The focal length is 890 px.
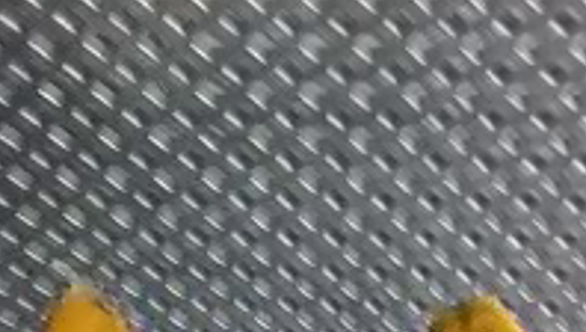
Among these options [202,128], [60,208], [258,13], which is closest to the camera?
[258,13]

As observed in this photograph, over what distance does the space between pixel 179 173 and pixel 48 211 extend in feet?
0.197

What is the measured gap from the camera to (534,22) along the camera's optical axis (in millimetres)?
330

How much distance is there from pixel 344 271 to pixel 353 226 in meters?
0.026

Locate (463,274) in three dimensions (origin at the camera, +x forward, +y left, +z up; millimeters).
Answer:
(402, -77, -49)

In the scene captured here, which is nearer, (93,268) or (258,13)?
(258,13)

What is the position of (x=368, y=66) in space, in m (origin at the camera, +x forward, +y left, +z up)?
(0.339, -0.029, 0.037)

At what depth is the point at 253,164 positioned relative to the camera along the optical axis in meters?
0.364

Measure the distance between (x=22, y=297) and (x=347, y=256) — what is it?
0.494 feet

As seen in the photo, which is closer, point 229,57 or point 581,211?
point 229,57

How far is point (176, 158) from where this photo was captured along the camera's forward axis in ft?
1.184

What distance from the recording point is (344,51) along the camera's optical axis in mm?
335

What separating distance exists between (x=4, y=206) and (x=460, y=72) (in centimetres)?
19.5

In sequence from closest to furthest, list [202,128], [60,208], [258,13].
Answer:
[258,13], [202,128], [60,208]

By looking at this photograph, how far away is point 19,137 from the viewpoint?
355 mm

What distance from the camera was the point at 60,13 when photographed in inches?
12.75

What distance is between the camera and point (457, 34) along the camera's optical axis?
1.088 ft

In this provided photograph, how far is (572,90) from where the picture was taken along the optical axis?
1.139 ft

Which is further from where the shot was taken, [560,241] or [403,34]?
[560,241]

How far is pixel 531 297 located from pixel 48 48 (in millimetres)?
239

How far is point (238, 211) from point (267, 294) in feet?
0.165

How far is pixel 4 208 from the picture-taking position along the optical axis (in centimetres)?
37.5

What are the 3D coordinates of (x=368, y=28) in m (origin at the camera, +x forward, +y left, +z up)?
(0.329, -0.028, 0.051)
